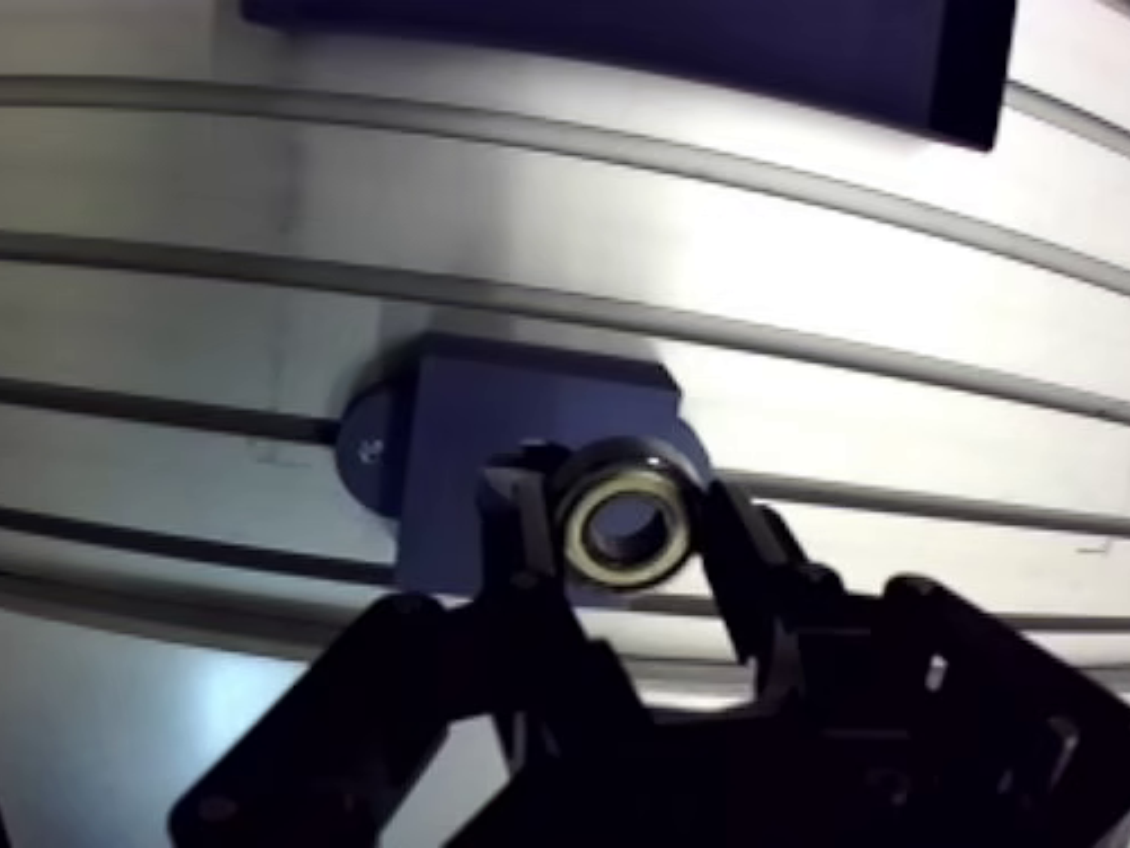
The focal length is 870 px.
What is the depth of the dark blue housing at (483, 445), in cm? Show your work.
Physical span ~ 9.7 cm
Opposite edges: (366, 505), (648, 362)
Apparent span = sqrt((648 - 366)**2 + (505 - 362)**2) = 316 px
Distance from the camera = focal length * physical span / apparent span = 870 * 9.7 / 316 = 26.7 cm
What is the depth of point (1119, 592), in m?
0.310
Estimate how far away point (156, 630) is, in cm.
28.8
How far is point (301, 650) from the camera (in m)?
0.293
